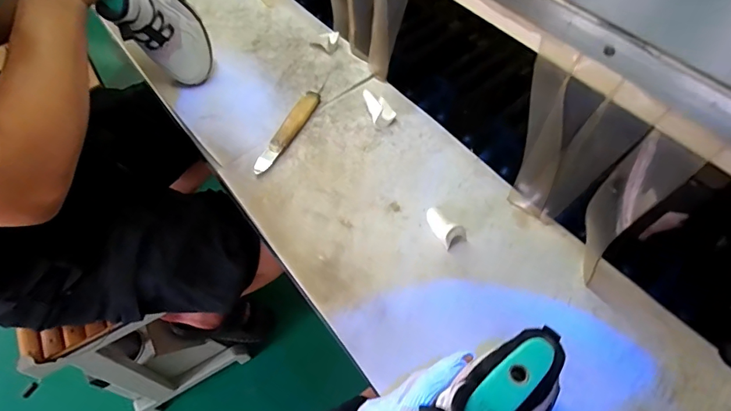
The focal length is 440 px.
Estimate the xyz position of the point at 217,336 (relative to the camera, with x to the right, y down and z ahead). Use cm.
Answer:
(-36.1, 32.0, 107.2)

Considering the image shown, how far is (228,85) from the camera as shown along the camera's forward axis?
732mm

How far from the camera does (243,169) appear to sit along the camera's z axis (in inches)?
24.19

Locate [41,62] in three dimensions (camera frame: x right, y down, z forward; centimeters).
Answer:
(-36.2, -16.0, 49.2)

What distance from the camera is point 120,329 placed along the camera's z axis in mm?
797

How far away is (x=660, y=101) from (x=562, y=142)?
118mm

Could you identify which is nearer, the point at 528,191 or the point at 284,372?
the point at 528,191

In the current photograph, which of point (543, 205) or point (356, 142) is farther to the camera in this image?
point (356, 142)

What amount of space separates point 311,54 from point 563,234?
0.498m

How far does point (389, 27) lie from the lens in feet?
2.030

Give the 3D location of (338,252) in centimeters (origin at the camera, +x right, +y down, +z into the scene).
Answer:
(-3.4, 5.8, 54.9)

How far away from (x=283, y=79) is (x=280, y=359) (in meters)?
0.821

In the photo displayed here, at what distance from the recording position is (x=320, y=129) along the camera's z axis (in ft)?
2.159

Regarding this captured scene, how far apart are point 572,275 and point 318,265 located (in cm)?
30.1

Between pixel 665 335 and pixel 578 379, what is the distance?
0.109 metres

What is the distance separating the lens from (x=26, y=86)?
1.504ft

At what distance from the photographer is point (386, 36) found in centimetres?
63.9

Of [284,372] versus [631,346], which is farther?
[284,372]

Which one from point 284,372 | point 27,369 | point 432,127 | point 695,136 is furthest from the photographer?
point 284,372

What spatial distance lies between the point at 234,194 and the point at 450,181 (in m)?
0.296

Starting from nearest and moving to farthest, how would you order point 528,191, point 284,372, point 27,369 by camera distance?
1. point 528,191
2. point 27,369
3. point 284,372

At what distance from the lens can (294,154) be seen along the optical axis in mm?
632

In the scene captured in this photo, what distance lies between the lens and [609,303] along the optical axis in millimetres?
490
